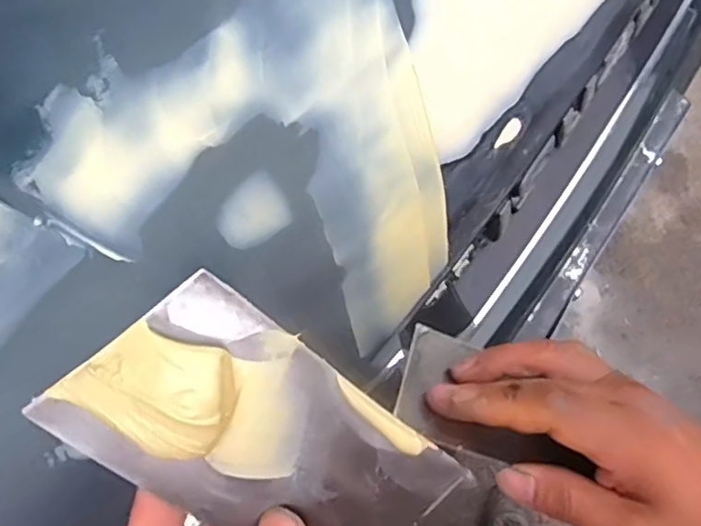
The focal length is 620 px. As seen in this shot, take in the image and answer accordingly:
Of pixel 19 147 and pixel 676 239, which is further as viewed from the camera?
pixel 676 239

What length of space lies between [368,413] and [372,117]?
0.660ft

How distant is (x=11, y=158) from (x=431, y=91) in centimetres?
23.0

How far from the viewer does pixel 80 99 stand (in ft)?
1.069

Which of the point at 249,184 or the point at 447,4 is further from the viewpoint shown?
the point at 447,4

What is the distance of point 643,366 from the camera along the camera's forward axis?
1.320 meters

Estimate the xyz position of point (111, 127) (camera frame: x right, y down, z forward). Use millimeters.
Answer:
(-123, -70, 327)

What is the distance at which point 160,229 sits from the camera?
32.5cm

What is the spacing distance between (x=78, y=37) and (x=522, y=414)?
0.289 meters

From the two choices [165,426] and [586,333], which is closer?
[165,426]

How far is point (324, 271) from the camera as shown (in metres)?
0.357

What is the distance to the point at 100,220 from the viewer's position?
32.0cm

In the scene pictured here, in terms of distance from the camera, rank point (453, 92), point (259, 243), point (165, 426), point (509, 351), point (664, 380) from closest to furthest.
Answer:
point (165, 426) < point (509, 351) < point (259, 243) < point (453, 92) < point (664, 380)

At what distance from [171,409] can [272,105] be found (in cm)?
20.2

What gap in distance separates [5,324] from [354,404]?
0.675 ft

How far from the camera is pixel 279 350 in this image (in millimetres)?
201

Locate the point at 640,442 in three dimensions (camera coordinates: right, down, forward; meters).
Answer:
(0.124, 0.076, 0.258)

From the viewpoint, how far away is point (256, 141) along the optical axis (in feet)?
1.113

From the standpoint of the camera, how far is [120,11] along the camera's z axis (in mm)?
333

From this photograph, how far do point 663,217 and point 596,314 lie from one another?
30.6cm

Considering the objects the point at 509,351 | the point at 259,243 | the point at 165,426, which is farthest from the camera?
the point at 259,243

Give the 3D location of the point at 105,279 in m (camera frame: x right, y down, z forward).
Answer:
(-0.124, 0.008, 0.321)

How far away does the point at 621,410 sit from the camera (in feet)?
0.872
